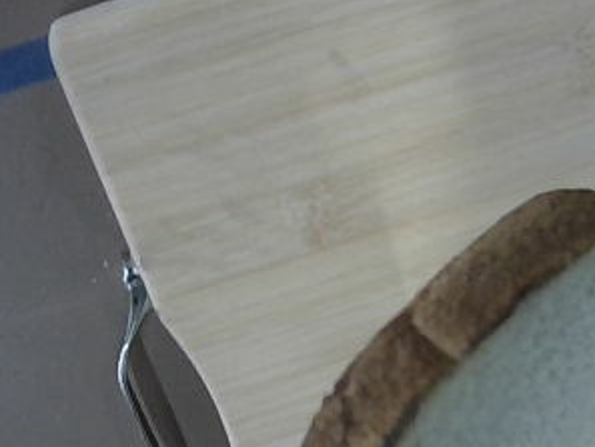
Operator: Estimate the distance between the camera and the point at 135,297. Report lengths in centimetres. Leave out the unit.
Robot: 26.1
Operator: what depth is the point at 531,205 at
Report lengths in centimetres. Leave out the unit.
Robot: 16.6
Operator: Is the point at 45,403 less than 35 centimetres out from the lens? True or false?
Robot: True
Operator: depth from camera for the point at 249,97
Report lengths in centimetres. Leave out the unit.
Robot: 22.5
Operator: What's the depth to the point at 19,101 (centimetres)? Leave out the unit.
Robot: 23.1
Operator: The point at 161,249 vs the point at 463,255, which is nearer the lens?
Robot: point at 463,255
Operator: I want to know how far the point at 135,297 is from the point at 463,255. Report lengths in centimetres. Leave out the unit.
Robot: 12.7
